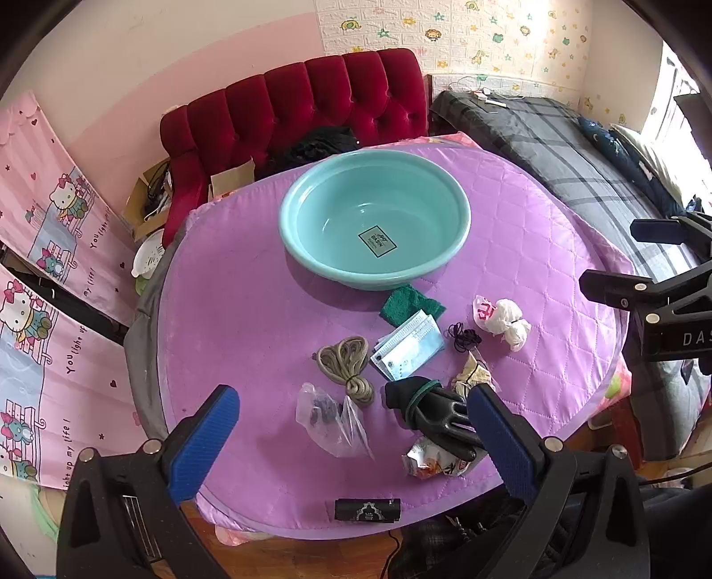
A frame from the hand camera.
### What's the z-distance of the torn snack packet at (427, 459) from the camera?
around 253 millimetres

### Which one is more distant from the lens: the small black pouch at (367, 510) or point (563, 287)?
point (563, 287)

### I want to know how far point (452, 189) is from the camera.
around 363 millimetres

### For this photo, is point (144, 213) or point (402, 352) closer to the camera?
point (402, 352)

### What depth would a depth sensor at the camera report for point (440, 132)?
around 1282 millimetres

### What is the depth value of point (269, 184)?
around 546 millimetres

